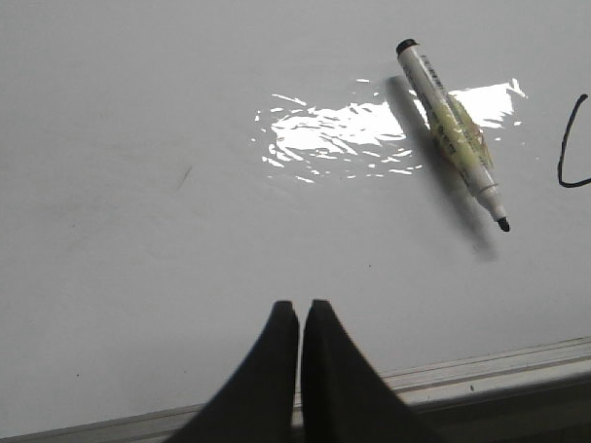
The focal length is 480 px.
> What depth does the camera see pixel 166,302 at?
0.237 metres
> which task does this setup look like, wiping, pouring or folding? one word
wiping
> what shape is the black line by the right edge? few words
an open curve
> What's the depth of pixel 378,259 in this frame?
0.249 metres
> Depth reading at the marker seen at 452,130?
0.268 metres
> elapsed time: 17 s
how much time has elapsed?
17 seconds have elapsed.
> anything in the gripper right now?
nothing visible
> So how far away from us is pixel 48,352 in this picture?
0.226 metres
